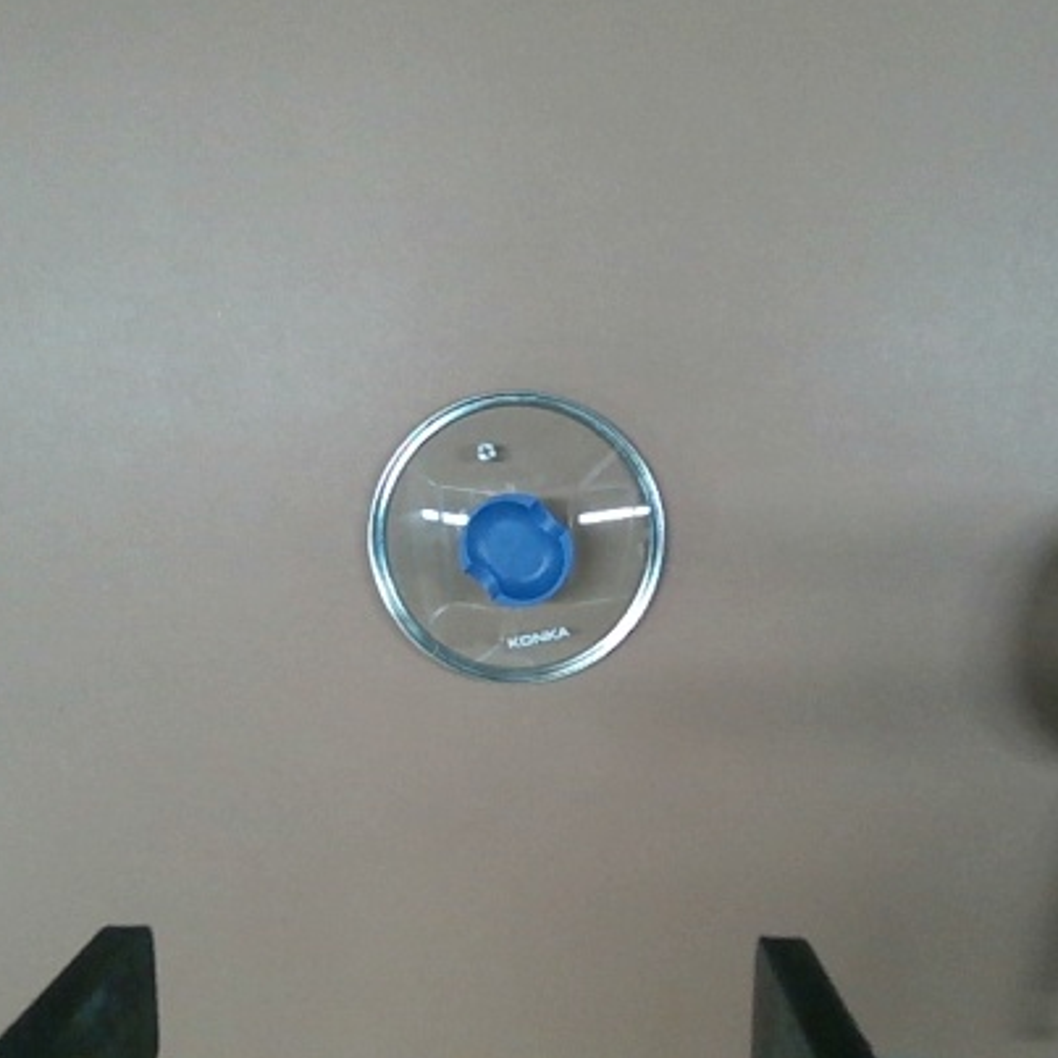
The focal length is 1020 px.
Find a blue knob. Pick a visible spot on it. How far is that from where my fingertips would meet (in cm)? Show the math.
Where the fingertips would meet: at (456, 994), depth ≈ 16.4 cm
Blue knob: at (515, 547), depth ≈ 54.3 cm
Forward = object depth - fingertip depth = 54.3 - 16.4 = 37.9 cm
Right of the fingertips ≈ 0.8 cm
Down from the fingertips ≈ -9.5 cm
Distance = √(forward² + right² + down²) = √(37.9² + 0.8² + (-9.5)²) = 39.1 cm
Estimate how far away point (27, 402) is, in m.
0.592
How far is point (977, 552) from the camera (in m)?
0.604
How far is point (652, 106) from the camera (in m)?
0.565
